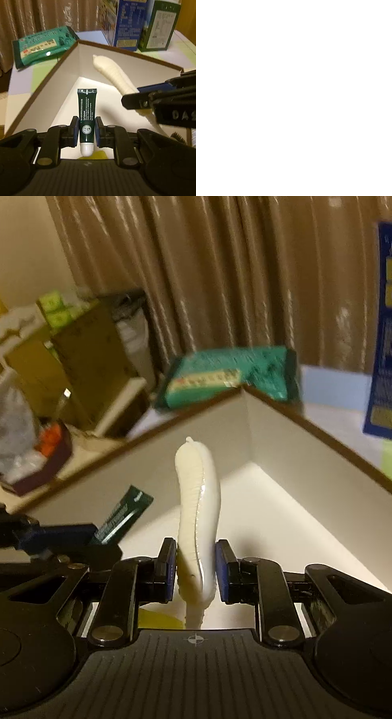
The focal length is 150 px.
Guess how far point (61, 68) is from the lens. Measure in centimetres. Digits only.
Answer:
28.3
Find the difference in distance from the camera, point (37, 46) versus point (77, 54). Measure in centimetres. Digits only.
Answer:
8.6
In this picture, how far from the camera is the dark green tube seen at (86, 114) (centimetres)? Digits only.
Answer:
12.8
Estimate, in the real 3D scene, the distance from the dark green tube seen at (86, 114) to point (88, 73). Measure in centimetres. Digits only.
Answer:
26.2
